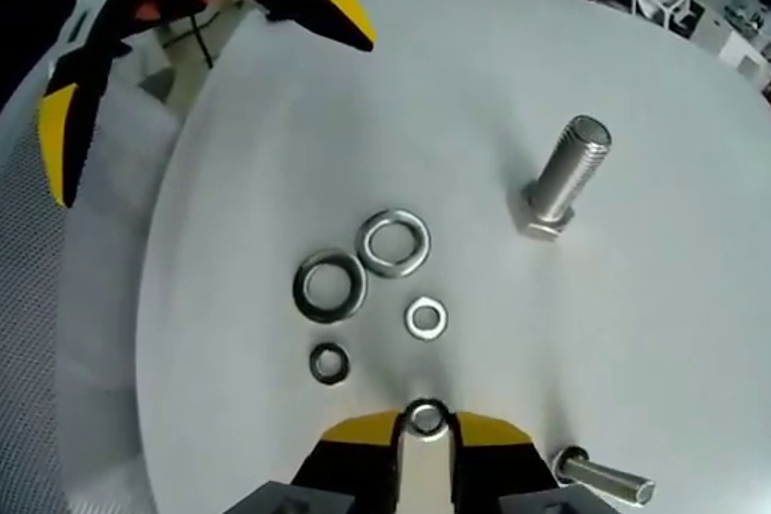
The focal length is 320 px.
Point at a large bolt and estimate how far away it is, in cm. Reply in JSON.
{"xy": [542, 209], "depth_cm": 13.9}
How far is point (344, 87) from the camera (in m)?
0.20
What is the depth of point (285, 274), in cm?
14.6
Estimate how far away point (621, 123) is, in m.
0.19
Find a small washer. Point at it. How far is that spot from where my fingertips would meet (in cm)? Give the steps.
Where the fingertips would meet: at (423, 419), depth ≈ 12.5 cm
Small washer: at (425, 304), depth ≈ 14.0 cm
Ahead = object depth - fingertip depth = 14.0 - 12.5 = 1.5 cm
Right of the fingertips ≈ 0.1 cm
Down from the fingertips ≈ -4.8 cm
Total distance = sqrt(ahead^2 + right^2 + down^2) = sqrt(1.5^2 + 0.1^2 + (-4.8)^2) = 5.0 cm
